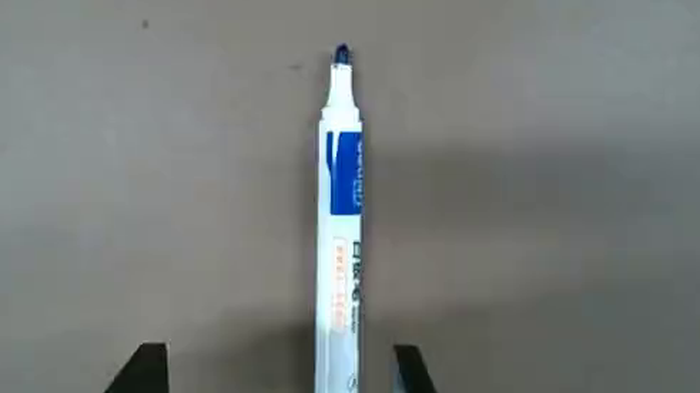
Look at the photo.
The distance between the lens and the marker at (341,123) is 7.3 in.
The left-right offset of the marker with respect to the end effector is 0.7 in right.
From the wrist cam's viewpoint, getting the tool on the marker means going up.
